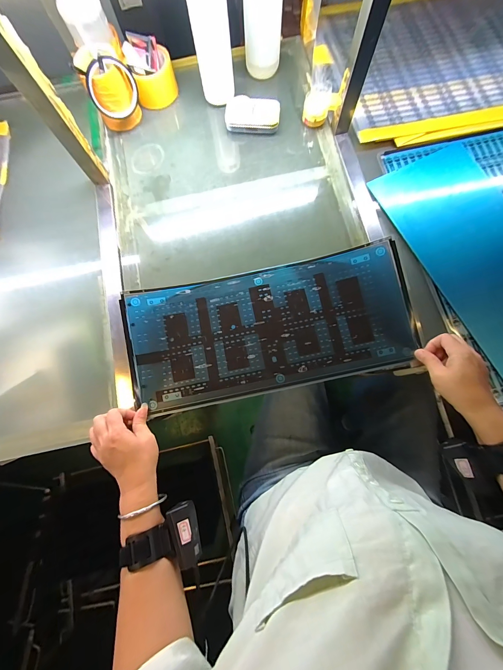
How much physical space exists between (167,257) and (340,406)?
0.88m

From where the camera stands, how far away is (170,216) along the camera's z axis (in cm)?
52.0

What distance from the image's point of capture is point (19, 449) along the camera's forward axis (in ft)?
1.50

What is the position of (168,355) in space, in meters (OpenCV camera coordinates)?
(-0.146, 0.036, 0.462)

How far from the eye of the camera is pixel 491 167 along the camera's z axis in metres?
0.50

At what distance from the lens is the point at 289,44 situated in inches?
22.94

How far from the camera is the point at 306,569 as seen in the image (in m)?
0.21

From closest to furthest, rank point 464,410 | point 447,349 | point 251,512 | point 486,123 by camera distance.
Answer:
point 464,410 → point 447,349 → point 251,512 → point 486,123

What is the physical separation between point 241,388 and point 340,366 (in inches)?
6.96

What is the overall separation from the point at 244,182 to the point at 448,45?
20.88 inches

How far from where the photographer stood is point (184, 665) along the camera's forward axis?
25.1 cm

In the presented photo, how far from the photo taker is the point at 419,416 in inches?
25.08

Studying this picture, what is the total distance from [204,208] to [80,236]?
9.75 inches

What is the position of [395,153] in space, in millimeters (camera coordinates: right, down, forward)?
(286, -362, 523)

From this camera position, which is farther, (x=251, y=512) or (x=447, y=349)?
(x=251, y=512)

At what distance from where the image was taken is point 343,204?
51.5 centimetres

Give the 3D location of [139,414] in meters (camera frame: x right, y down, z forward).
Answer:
(-0.183, 0.130, 0.431)

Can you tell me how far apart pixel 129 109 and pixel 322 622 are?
79.2 cm

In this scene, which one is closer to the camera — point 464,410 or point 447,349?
point 464,410

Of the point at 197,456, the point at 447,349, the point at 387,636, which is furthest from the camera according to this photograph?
the point at 197,456

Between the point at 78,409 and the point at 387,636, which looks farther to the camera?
the point at 78,409

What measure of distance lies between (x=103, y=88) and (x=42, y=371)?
0.53 m

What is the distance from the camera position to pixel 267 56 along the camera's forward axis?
0.53 meters
